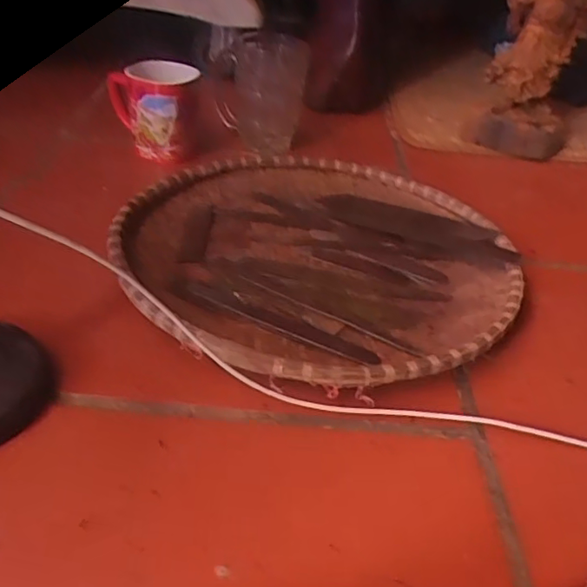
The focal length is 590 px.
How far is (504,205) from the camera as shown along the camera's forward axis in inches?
30.29

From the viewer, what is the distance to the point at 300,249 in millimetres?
542

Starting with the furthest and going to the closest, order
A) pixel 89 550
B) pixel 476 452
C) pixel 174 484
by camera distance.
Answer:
1. pixel 476 452
2. pixel 174 484
3. pixel 89 550

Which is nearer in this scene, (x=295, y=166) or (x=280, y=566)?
(x=280, y=566)

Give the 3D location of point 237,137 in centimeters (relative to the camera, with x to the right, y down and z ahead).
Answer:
(-7.2, -19.9, 75.8)

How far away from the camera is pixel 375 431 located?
382 mm

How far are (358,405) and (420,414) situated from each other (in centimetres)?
4.1

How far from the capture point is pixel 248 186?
2.095 feet

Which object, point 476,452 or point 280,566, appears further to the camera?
point 476,452

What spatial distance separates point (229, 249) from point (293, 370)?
0.190 m

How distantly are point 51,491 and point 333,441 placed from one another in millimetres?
165

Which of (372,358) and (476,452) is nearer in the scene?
(476,452)

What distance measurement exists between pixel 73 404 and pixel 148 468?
0.074 metres

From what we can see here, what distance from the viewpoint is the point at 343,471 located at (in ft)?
1.175

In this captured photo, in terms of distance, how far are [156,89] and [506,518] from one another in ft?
1.706

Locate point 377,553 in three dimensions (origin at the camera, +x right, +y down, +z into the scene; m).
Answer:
(0.044, 0.137, 0.313)

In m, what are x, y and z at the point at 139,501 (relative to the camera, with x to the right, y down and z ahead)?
(-0.084, 0.113, 0.323)

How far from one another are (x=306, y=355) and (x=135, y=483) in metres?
0.148

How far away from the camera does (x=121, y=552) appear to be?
0.298m

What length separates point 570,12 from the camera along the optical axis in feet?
2.635

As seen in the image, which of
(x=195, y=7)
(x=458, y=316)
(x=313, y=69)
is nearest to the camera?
(x=458, y=316)

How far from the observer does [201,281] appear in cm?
48.4

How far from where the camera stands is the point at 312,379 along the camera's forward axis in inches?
14.82
